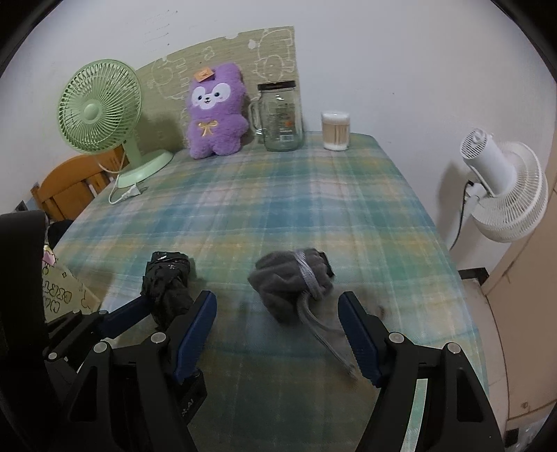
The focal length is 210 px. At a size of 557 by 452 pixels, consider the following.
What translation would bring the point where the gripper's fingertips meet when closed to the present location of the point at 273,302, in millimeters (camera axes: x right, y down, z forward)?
(-4, 7, 13)

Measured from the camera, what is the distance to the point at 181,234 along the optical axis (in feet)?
0.817

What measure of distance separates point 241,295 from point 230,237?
7.7 centimetres

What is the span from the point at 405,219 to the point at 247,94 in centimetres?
42.2

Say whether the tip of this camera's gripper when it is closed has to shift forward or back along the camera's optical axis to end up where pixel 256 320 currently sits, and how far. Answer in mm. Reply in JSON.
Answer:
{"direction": "forward", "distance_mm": 32}

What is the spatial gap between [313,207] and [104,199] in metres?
0.489

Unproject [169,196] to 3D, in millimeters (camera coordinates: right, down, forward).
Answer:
(-182, -72, 326)

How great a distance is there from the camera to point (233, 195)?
0.975 feet

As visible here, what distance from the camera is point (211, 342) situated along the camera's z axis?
0.490ft

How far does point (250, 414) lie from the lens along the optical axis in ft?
0.352

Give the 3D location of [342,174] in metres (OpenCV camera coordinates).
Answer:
(0.100, -0.100, 0.308)

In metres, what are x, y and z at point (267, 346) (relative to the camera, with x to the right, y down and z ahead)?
(-0.007, 0.079, 0.144)

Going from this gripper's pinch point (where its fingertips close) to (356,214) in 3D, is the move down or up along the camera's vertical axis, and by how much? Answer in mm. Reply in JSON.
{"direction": "up", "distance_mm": 65}

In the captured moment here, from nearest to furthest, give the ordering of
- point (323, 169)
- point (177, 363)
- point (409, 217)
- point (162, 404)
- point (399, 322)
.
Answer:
1. point (162, 404)
2. point (177, 363)
3. point (399, 322)
4. point (409, 217)
5. point (323, 169)

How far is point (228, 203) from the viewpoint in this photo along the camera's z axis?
28.4 cm

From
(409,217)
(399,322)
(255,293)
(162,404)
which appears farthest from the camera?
(409,217)

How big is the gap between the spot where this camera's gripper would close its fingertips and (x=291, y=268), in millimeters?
28

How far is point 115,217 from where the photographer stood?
31.7cm

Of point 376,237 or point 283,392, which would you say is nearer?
point 283,392

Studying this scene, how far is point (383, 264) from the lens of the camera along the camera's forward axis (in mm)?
182

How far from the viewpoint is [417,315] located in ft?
0.459

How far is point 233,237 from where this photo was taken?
0.234m

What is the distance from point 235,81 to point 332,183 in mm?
310

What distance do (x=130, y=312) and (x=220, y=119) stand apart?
38.5 cm

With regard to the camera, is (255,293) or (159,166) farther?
(159,166)

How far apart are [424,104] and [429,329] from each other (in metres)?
0.533

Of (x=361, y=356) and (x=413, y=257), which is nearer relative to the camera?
(x=361, y=356)
